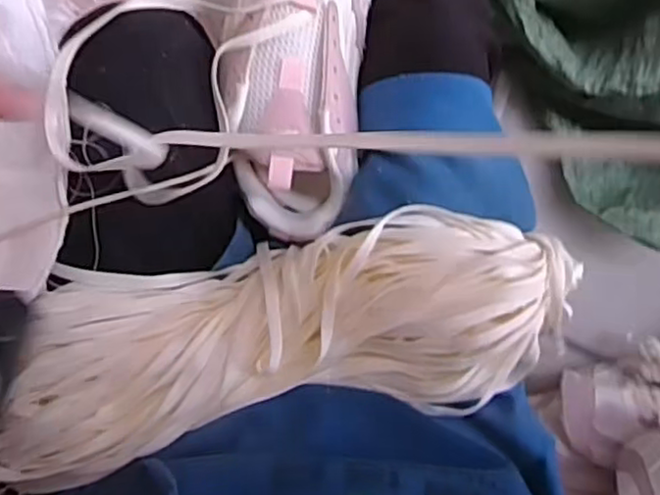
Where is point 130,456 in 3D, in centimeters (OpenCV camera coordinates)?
(-12.0, 12.6, 40.1)

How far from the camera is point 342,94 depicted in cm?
44.8

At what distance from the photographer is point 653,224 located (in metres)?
0.82

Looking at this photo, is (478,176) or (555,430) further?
(555,430)

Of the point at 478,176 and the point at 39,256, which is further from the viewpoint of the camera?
the point at 478,176

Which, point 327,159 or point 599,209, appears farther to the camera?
point 599,209

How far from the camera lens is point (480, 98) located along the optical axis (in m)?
0.46

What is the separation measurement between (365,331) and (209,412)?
110mm

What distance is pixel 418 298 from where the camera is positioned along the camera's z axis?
43.5 centimetres

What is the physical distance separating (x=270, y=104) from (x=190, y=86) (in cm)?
5.2

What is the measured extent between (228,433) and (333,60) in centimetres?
24.7

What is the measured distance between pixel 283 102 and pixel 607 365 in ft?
1.97

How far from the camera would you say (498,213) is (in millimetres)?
470

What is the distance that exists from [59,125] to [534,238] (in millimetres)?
318

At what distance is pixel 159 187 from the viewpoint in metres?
0.41

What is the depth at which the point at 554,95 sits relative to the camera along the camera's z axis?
825 mm

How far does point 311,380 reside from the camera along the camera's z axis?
433 mm

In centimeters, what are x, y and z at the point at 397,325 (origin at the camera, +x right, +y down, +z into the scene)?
(4.2, 5.0, 43.8)

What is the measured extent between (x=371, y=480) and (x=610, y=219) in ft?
1.90

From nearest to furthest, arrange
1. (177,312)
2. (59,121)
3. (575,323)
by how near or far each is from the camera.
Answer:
(59,121) → (177,312) → (575,323)

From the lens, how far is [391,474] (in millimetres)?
365

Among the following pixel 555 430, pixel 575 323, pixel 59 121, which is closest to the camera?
pixel 59 121

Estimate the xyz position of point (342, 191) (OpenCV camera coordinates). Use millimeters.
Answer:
(8, -40, 479)
